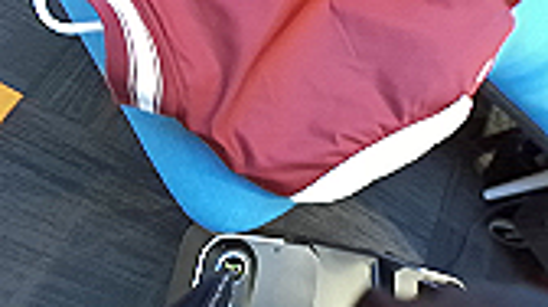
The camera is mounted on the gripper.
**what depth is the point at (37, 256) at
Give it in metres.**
approximately 0.62 m

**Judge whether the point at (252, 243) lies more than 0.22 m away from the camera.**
yes

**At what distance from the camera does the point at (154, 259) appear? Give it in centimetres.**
approximately 71 cm

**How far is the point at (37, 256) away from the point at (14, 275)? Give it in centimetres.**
approximately 5 cm

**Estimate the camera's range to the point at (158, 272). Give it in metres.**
approximately 0.71 m

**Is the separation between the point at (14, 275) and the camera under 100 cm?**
yes

